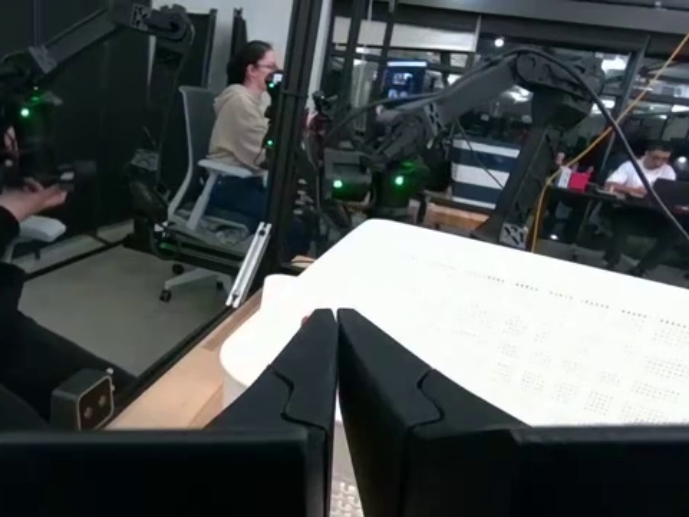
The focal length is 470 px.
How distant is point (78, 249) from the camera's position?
2.97m

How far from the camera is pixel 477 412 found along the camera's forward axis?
0.208ft

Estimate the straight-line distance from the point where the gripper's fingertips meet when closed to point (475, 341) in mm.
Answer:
344

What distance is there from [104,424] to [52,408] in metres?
0.05

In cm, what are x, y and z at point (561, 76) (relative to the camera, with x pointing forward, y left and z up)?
(63.4, -28.2, 23.7)

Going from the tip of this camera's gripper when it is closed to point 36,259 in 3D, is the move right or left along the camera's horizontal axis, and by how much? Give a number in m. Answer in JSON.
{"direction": "left", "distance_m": 1.914}

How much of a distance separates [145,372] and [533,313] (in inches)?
15.60

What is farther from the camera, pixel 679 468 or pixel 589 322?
pixel 589 322

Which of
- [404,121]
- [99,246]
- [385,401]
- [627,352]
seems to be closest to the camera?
[385,401]

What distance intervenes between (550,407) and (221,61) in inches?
141.54

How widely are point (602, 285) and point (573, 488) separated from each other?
1.360 ft

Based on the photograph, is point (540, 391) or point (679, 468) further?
point (540, 391)

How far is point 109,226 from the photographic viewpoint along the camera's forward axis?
10.546 feet

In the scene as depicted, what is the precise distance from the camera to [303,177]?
0.73m

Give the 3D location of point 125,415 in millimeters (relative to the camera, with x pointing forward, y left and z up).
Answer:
(430, 211, -151)

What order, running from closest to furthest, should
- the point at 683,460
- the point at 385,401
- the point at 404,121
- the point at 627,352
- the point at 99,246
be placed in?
the point at 683,460, the point at 385,401, the point at 627,352, the point at 404,121, the point at 99,246

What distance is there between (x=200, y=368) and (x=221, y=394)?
0.05 m

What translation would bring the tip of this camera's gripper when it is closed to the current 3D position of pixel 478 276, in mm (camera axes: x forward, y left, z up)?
(319, -118, 3)

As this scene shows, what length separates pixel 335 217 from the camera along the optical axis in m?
0.75

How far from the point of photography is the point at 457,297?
43.2 centimetres

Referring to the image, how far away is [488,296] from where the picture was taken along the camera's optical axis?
42.7cm

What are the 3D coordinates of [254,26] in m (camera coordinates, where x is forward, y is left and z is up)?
(3.407, 0.669, 1.720)

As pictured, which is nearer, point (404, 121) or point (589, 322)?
point (589, 322)

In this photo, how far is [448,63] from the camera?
11.520 feet

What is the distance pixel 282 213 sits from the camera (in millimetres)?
730

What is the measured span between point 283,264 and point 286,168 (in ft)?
0.52

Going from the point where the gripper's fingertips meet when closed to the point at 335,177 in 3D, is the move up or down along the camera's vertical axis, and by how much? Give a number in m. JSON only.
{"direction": "up", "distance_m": 0.125}
